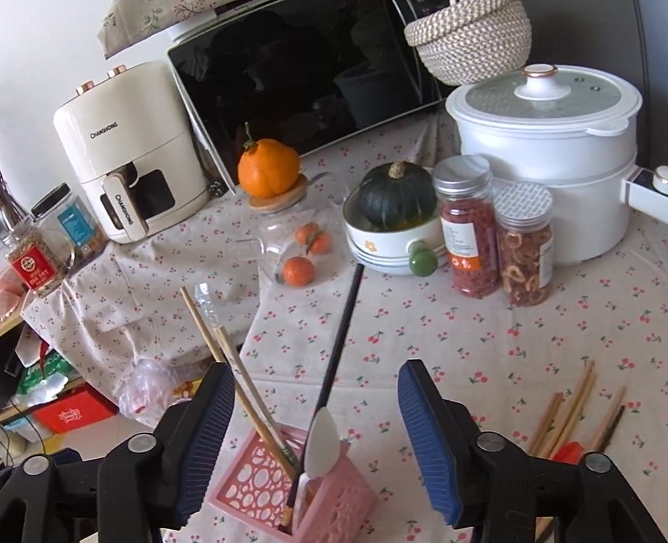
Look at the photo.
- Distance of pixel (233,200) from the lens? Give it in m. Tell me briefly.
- Pixel (233,200) appears at a camera distance of 0.635 metres.
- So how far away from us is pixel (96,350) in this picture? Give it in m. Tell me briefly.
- Pixel (96,350) appears at a camera distance of 0.661 metres.
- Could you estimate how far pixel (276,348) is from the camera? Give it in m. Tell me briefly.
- Pixel (276,348) has a depth from the camera of 0.447 metres.
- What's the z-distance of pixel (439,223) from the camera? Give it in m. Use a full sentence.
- The distance between the camera and pixel (439,223) comes out to 0.413 metres.
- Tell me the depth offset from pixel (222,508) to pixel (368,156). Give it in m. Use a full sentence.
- Pixel (368,156) is more remote from the camera than pixel (222,508) by 0.438 metres.
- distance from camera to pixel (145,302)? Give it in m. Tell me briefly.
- Pixel (145,302) has a depth from the camera of 0.642 metres.
